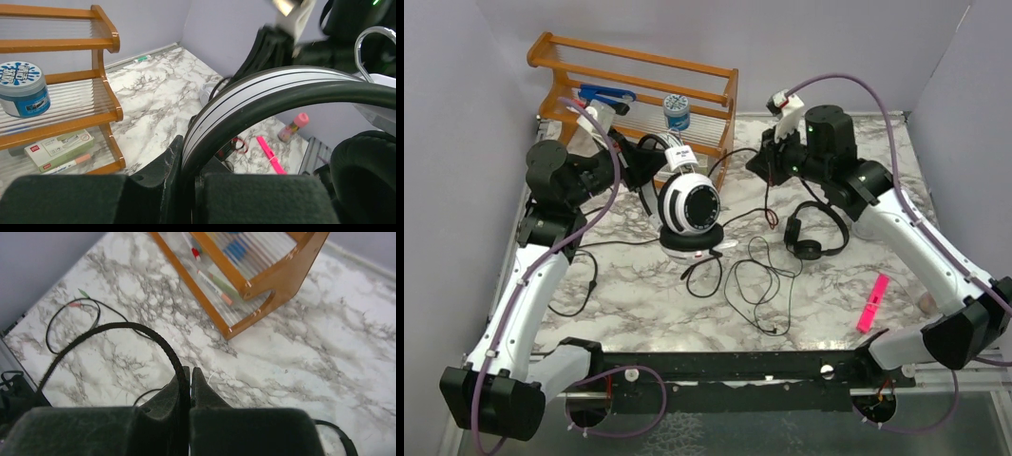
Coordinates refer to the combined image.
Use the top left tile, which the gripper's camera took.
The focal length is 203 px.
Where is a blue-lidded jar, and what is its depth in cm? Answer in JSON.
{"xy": [20, 89], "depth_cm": 29.5}
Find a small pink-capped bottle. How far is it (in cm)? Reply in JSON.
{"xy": [293, 127], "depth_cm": 73.1}
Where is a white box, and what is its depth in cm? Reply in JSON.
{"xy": [63, 147], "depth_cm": 42.1}
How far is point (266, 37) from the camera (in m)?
0.256
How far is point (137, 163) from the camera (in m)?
0.512
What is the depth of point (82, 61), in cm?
62.0
